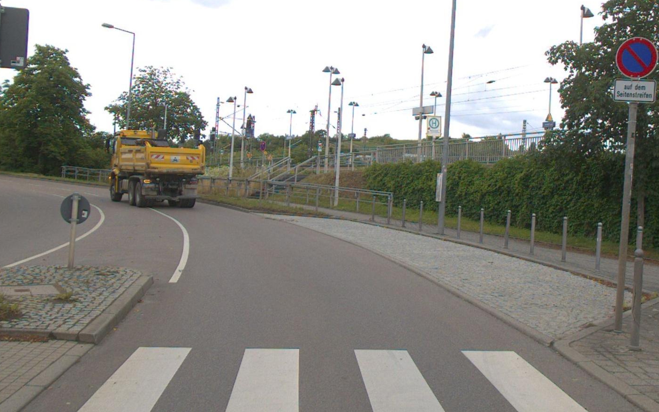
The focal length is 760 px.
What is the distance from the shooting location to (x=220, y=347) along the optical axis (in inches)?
283

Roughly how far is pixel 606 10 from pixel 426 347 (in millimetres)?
19530

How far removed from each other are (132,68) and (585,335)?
49.3m

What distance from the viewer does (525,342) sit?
734 centimetres

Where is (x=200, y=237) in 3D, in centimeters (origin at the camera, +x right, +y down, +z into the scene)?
(-320, 75, 1923)

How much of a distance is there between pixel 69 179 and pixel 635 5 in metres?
49.1

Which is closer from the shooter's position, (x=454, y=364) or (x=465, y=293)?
(x=454, y=364)

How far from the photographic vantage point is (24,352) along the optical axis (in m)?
6.79

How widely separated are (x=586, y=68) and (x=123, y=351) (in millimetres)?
22581

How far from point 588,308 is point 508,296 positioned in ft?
3.80

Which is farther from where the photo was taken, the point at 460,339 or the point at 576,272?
the point at 576,272

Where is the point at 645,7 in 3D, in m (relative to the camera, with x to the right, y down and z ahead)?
(9.59, -5.73, 22.28)

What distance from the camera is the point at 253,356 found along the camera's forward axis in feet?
22.5

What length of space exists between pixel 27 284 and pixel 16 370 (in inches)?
159

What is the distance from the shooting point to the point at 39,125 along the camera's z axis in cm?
6906

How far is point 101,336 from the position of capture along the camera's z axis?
736 centimetres

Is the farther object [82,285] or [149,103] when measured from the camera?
[149,103]

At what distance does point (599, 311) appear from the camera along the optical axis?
9139mm

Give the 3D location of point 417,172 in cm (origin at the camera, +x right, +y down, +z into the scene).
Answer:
(423, -152, 3612)

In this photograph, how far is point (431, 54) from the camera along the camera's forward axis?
126ft

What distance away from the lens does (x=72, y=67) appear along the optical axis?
71.1 metres

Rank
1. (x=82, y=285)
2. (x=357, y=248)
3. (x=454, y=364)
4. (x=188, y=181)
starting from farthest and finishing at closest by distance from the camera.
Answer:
(x=188, y=181) → (x=357, y=248) → (x=82, y=285) → (x=454, y=364)

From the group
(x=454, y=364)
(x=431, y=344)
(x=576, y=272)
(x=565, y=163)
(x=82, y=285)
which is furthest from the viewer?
(x=565, y=163)
